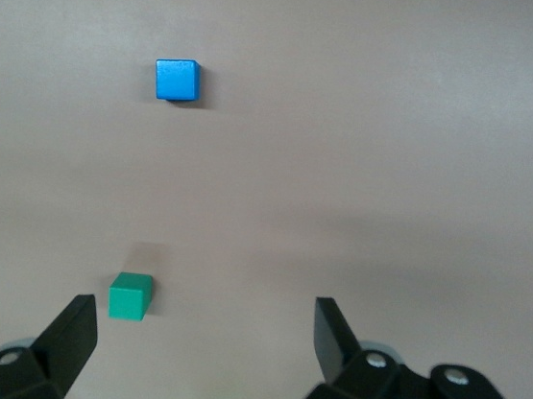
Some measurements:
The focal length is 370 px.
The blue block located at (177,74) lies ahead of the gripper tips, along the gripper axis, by 329 mm.
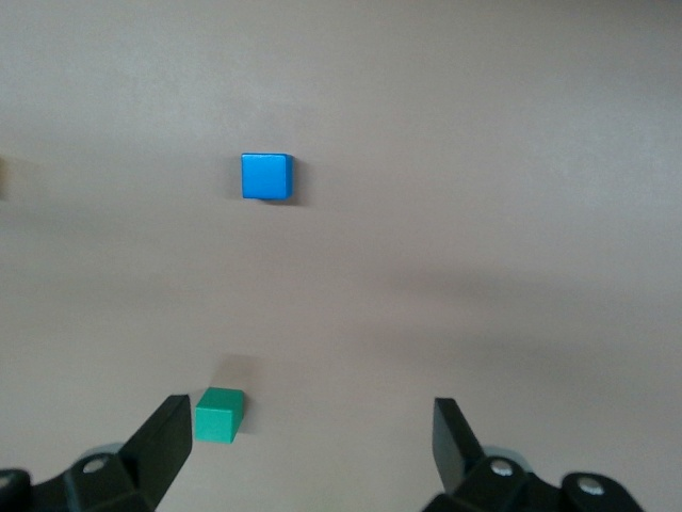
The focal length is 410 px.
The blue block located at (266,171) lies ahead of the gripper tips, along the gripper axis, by 315 mm.
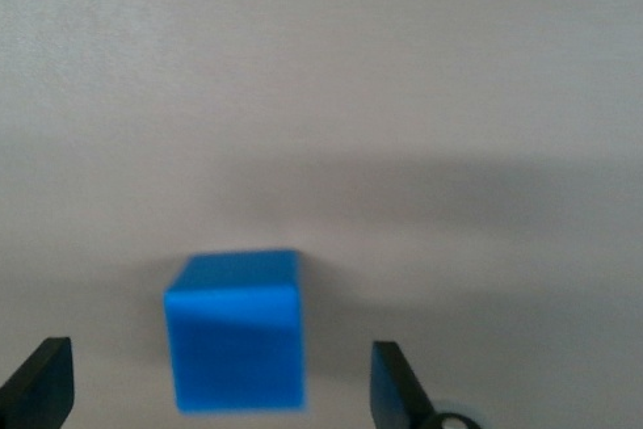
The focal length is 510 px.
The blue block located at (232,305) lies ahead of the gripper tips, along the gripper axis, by 25 mm.
